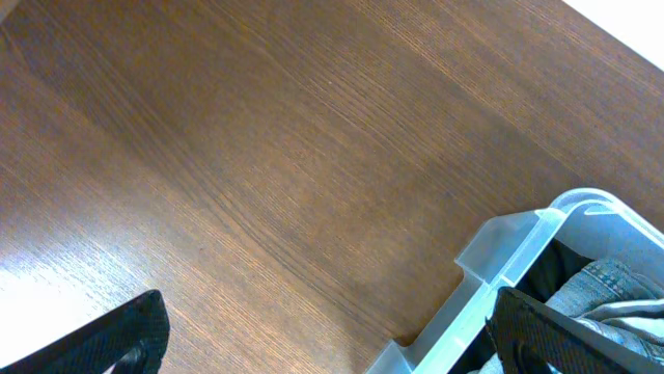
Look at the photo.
What's the z-distance of pixel <425, 54> from the camera (cm)? Answer: 36.8
What's the z-distance of pixel <32, 284> from the camera (cm)? Answer: 35.5
Find the distance between pixel <32, 284> and pixel <349, 41>. Use cm. Answer: 42.8
Tell me the distance from the viewpoint to pixel <295, 255>. Use cm. Answer: 35.4
